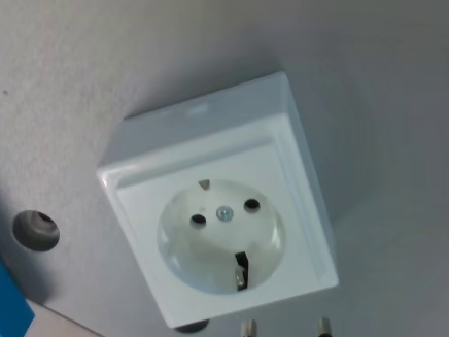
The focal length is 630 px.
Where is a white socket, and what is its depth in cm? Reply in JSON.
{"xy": [208, 179], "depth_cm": 19.0}
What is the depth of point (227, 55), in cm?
21.8
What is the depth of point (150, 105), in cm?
22.6
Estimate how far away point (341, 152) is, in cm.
23.4
